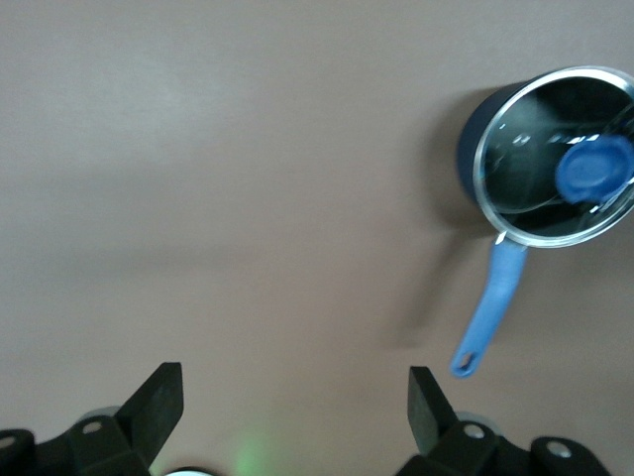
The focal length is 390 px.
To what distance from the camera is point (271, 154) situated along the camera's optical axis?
0.47 metres

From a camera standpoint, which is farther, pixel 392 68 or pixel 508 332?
pixel 508 332

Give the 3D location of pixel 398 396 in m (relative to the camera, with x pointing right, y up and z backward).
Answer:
(0.118, -0.230, -0.573)

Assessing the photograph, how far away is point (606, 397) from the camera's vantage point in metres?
0.56

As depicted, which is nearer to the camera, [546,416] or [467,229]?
[467,229]

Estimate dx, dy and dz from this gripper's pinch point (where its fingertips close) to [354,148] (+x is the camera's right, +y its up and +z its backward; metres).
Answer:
(0.051, 0.175, -0.296)

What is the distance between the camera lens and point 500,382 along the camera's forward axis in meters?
0.56

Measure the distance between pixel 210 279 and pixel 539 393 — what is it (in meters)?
0.50

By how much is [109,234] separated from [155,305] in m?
0.12

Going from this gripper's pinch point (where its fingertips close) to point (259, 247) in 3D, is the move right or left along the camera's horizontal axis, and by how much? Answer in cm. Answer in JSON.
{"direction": "left", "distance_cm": 7.0}

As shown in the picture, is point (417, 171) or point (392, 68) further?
point (417, 171)

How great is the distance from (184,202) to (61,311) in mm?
260

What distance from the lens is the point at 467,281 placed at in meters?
0.51

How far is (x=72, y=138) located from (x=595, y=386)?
0.79 m

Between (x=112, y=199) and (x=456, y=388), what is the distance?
0.55 m

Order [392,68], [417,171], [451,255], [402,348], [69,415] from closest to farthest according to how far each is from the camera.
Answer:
[392,68] < [417,171] < [451,255] < [402,348] < [69,415]

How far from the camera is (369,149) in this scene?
0.46 meters

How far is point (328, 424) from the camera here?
59.7cm

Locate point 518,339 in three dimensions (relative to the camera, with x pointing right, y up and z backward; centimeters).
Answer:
(27.7, -13.6, -53.3)

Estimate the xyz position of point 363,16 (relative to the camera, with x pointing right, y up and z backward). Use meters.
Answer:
(0.047, 0.246, -0.415)

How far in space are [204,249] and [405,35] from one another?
356 mm

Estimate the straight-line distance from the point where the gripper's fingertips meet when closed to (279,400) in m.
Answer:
0.46

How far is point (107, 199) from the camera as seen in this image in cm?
49.5

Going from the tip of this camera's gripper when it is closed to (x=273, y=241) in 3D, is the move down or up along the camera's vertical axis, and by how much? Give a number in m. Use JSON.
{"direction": "up", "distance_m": 0.063}

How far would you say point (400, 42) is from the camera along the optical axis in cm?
42.2

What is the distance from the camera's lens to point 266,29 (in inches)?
16.68

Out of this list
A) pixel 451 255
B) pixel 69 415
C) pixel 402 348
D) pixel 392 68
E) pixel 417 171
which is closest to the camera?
pixel 392 68
